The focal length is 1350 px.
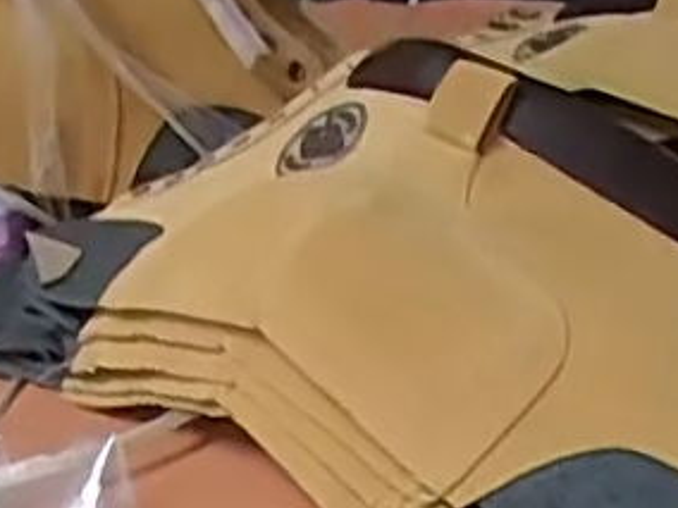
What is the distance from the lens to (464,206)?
0.414 m

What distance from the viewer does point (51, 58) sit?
0.517 metres

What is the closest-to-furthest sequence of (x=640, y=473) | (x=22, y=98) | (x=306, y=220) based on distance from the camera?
(x=640, y=473) → (x=306, y=220) → (x=22, y=98)

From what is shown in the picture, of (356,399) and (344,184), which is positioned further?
(344,184)

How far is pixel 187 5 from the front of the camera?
0.535 meters

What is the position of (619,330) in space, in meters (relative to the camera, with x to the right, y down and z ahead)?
(0.084, 0.023, 0.402)

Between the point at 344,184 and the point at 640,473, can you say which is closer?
the point at 640,473

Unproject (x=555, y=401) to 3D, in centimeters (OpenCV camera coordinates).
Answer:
(6.1, 4.2, 38.0)

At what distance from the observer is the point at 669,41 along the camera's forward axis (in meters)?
0.587

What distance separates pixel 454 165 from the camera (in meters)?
0.422

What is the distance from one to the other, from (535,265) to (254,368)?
0.090 m

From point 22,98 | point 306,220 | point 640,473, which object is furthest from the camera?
point 22,98

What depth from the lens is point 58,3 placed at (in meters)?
0.506

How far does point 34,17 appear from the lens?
0.509m

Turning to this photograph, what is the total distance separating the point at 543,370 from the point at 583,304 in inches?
1.12

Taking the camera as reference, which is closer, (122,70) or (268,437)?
(268,437)

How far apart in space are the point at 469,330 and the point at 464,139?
6.8 centimetres

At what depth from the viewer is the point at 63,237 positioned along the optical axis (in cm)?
51.5

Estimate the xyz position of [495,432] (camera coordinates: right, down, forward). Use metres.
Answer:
(0.044, 0.050, 0.376)

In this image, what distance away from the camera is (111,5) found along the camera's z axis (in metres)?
0.535

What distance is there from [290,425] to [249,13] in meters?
0.213

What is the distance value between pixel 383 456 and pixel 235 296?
69mm

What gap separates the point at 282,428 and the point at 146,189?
0.176 meters
